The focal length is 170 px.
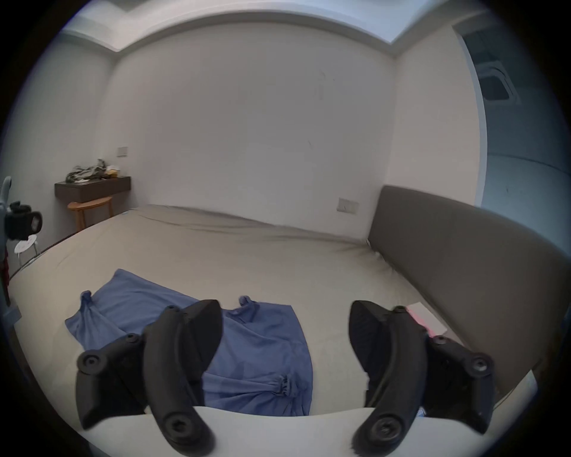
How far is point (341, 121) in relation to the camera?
3.512 feet

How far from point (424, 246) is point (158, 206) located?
1.897 m

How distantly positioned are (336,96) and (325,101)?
10.7 cm

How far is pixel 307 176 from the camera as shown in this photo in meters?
1.206

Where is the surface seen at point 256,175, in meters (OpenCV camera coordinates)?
(-0.216, -0.390, 1.189)

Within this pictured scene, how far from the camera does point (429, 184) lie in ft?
2.440

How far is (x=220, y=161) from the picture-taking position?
1.142 metres

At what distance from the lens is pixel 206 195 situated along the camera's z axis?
47.93 inches

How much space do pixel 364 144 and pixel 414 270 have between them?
976 mm

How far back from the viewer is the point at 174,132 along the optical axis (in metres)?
1.035

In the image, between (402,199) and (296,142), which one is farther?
(296,142)

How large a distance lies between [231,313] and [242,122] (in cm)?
121.0

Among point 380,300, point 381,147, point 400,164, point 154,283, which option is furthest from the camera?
point 381,147

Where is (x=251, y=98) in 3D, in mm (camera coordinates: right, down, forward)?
(-254, -971, 993)

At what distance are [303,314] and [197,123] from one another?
1426mm

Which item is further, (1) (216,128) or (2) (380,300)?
(1) (216,128)

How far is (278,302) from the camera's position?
0.532 metres

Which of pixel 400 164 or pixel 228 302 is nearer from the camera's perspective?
pixel 228 302

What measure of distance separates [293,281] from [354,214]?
0.895 m

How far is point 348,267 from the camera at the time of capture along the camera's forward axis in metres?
0.859

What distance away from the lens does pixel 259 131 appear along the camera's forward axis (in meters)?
1.085

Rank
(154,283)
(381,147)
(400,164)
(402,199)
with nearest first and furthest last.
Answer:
(154,283) → (402,199) → (400,164) → (381,147)

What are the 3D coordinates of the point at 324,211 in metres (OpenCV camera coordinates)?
(0.302, -0.138, 1.288)
